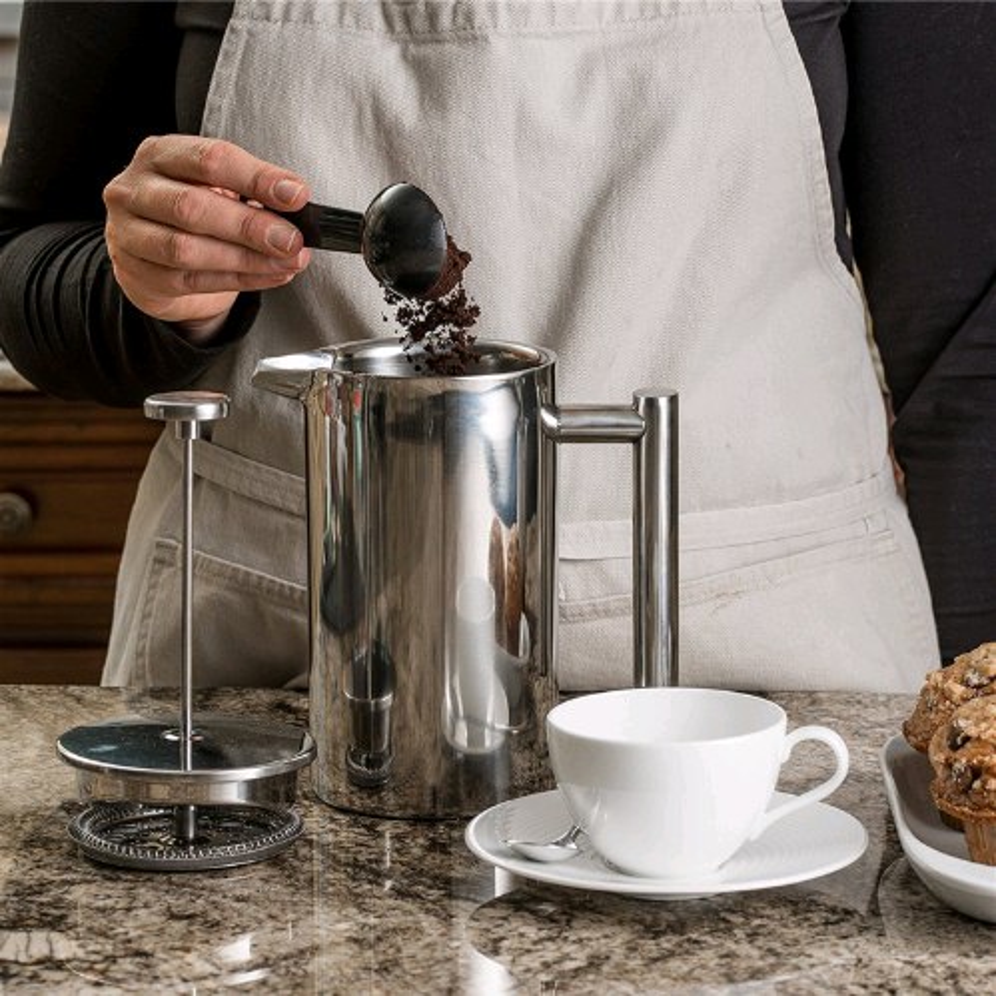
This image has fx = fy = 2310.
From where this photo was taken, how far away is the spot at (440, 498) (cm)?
91.8 cm
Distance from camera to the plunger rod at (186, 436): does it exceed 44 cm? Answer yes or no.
Yes
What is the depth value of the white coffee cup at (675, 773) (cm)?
83.1 cm
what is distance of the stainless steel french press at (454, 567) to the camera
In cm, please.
92.2 cm
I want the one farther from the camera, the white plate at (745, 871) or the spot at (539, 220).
The spot at (539, 220)
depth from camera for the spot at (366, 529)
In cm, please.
92.7 cm
